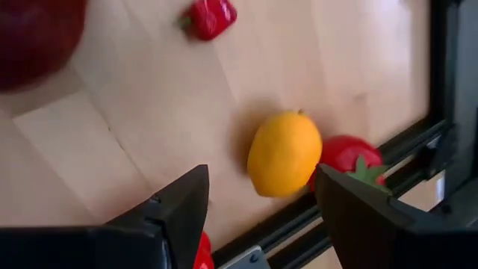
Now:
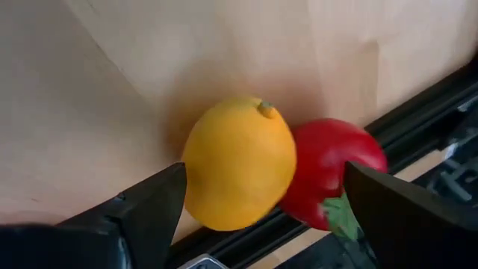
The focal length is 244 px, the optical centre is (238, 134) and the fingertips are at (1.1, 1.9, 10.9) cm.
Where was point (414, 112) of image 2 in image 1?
[398, 146]
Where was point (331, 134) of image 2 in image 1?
[346, 141]
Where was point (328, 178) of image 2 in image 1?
[345, 164]
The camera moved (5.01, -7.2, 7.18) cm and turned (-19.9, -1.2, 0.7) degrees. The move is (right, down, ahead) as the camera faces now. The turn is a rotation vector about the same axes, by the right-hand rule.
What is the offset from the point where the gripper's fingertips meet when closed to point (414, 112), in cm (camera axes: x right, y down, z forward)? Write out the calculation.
In image 1: (398, 146)
Lens distortion: small
Without the rotation = (398, 146) rotated by (19.9, 1.2, -0.7) degrees = (413, 56)
Shift in y = 56 - 112 = -56 px
Pixels from centre = 56 - 134 = -78 px
Depth = (focal length · move down - pixels from centre · move ahead) / shift = (244 · (-7.2) - (-78) · 7.18) / (-56) = (-1756.8 - (-560.04)) / (-56) = -1196.76 / (-56) = 21.4 cm
Right of the camera ≈ 15.7 cm
Down from the camera ≈ -2.0 cm
From the fingertips = (right, down, depth) - fingertips = (15.7, -2.0, 21.4) - (1.1, 1.9, 10.9) = (14.6, -3.9, 10.5) cm
Is that point where the fingertips would close? no
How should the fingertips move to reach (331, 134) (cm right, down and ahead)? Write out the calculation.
In image 1: (346, 141)
Lens distortion: small
Without the rotation = (346, 141) rotated by (19.9, 1.2, -0.7) degrees = (358, 52)
Shift in y = 52 - 134 = -82 px
Pixels from centre = 52 - 134 = -82 px
Depth = (focal length · move down - pixels from centre · move ahead) / shift = (244 · (-7.2) - (-82) · 7.18) / (-82) = (-1756.8 - (-588.76)) / (-82) = -1168.04 / (-82) = 14.2 cm
Right of the camera = (x - centre x) · depth / focal length = (331 - 238) · 14.2 / 244 = 5.4 cm
Down from the camera = (y - centre y) · depth / focal length = (134 - 134) · 14.2 / 244 = 0.0 cm
From the fingertips = (right, down, depth) - fingertips = (5.4, 0.0, 14.2) - (1.1, 1.9, 10.9) = (4.3, -1.9, 3.3) cm
Is that point where the fingertips would close? no
